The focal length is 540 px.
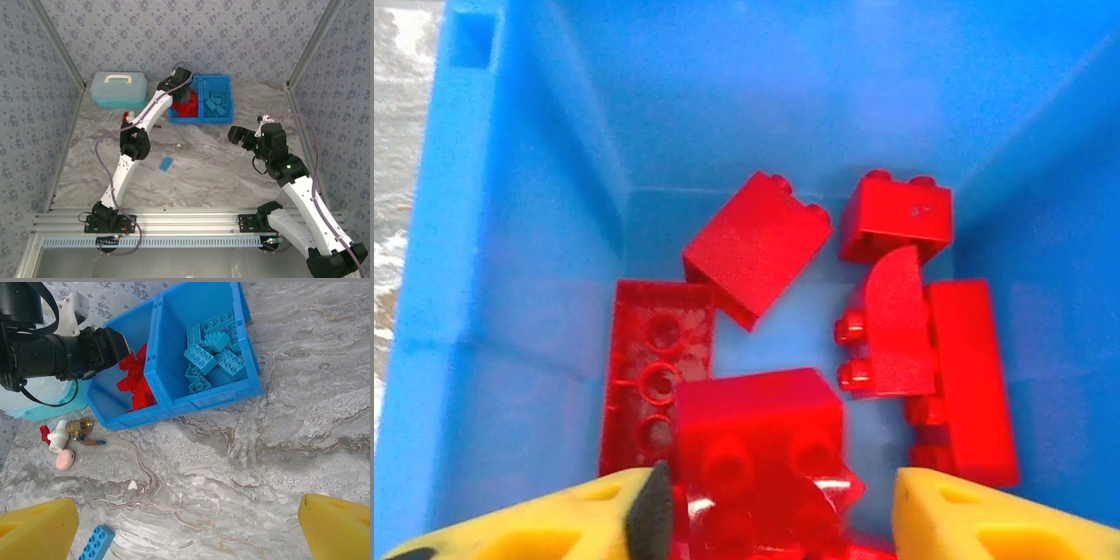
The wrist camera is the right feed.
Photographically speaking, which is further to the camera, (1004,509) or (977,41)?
(977,41)

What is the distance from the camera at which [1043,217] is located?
0.159 meters

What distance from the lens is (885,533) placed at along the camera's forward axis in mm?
180

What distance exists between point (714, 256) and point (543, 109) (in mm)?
70

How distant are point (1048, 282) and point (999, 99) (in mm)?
56

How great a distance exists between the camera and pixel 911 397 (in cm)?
17.4

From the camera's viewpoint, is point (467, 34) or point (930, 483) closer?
point (930, 483)

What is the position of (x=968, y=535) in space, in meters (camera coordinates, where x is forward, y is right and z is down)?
(0.063, 0.027, 0.031)

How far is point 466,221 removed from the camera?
0.092m

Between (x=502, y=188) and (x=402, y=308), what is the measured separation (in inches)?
1.04

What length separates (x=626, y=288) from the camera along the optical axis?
17.2 centimetres

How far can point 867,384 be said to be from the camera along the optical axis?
0.166m

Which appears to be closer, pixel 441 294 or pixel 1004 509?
pixel 1004 509

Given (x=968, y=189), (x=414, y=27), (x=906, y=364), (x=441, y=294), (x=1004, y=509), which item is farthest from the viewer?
(x=414, y=27)

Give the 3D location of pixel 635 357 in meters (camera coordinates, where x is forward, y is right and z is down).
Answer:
(0.169, -0.035, 0.024)

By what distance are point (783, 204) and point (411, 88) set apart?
0.519 feet

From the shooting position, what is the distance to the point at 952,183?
192mm

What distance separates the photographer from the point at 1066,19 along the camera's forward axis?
0.383ft

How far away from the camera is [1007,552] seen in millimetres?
67

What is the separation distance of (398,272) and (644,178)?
0.318ft

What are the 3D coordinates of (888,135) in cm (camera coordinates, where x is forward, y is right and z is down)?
(16.0, 4.2, -4.3)

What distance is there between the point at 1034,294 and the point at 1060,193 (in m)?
0.032

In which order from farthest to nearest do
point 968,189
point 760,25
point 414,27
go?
1. point 414,27
2. point 968,189
3. point 760,25
